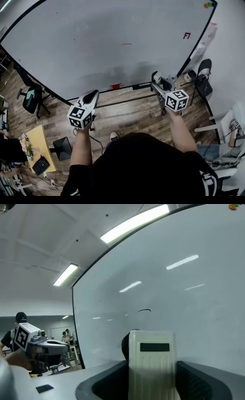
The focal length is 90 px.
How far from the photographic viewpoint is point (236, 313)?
0.13 meters

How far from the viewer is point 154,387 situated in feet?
0.21

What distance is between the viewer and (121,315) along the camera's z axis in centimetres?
40.3

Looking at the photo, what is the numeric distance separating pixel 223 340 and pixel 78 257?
3982 mm

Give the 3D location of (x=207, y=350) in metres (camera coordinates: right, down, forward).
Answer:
(0.232, 0.133, 0.166)

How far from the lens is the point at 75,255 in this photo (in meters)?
3.15

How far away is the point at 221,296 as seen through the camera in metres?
0.16

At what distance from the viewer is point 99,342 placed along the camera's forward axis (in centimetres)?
50.7

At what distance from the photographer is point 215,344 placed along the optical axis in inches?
6.05

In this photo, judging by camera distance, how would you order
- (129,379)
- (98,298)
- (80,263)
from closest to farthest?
(129,379), (98,298), (80,263)

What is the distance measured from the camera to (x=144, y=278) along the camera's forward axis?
34.3 centimetres

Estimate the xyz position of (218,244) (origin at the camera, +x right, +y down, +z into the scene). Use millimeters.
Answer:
(270, -198, 173)

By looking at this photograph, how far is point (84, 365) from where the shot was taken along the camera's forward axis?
26.77 inches

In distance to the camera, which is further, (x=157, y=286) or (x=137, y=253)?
(x=137, y=253)

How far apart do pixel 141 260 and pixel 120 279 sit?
126 mm

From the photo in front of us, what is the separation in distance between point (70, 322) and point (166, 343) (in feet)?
23.34

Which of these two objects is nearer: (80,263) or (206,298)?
(206,298)

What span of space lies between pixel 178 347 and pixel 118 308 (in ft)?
0.94

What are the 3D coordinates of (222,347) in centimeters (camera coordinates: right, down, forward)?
(26.3, 11.7, 13.8)

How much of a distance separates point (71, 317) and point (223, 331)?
7.11 meters

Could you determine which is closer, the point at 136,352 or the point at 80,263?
the point at 136,352

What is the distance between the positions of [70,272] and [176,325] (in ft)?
9.59

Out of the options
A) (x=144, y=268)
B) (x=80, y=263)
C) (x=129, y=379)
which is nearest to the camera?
(x=129, y=379)
